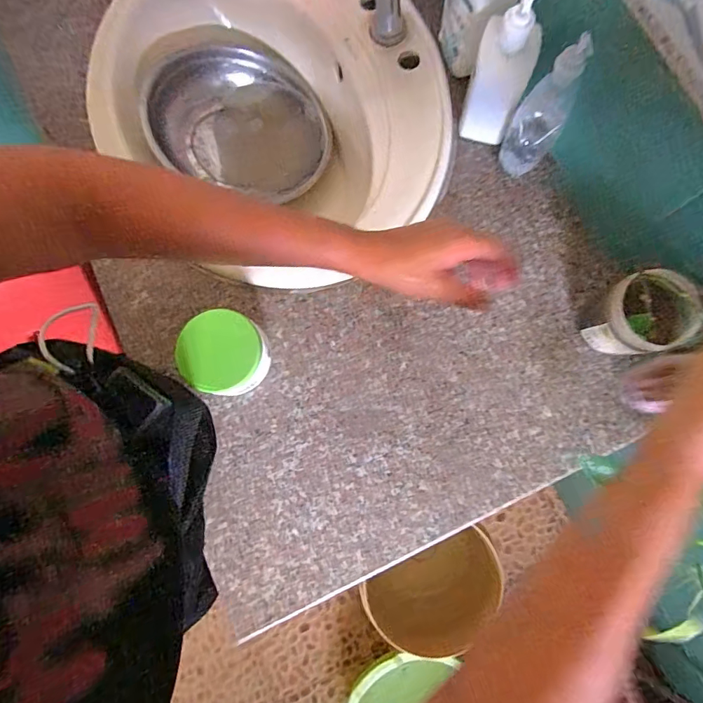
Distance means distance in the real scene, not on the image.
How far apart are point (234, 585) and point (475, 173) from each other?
576 mm

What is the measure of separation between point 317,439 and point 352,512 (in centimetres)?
9.3

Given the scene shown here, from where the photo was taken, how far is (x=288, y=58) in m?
0.670

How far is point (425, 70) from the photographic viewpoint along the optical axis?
0.567m

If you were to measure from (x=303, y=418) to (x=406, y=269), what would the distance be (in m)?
0.252

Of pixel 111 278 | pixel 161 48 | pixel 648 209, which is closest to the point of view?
pixel 648 209

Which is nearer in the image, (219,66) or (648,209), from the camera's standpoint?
(648,209)

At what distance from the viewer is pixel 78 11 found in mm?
631

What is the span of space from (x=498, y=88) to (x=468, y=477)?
0.442 meters

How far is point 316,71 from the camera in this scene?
0.665 m

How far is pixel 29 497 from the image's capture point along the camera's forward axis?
0.304 meters

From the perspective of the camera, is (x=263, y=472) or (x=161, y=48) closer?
(x=263, y=472)

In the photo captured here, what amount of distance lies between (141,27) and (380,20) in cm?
35.5

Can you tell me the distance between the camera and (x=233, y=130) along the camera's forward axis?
2.305 feet

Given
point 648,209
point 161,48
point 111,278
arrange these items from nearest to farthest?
point 648,209 < point 111,278 < point 161,48

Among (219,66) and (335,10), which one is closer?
(335,10)

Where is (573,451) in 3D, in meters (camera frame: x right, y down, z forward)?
(0.259, 0.117, 0.498)

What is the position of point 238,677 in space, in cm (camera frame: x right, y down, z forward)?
(-29.9, 87.5, 121.2)

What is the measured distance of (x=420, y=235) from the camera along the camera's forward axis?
358 millimetres

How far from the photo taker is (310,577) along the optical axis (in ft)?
1.645

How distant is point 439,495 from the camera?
503mm

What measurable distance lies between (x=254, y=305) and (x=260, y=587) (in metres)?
0.326

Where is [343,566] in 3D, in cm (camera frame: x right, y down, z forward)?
(-0.8, 24.3, 50.1)
